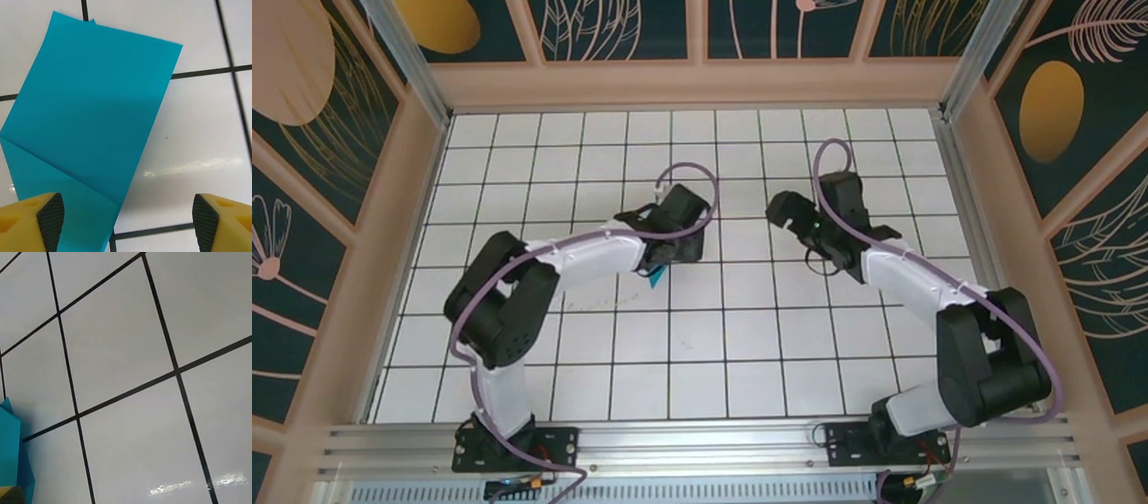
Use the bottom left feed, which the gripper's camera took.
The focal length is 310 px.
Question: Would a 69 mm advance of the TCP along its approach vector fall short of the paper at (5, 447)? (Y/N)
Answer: Y

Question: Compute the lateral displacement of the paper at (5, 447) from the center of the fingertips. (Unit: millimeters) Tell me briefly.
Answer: 139 mm left, roughly.

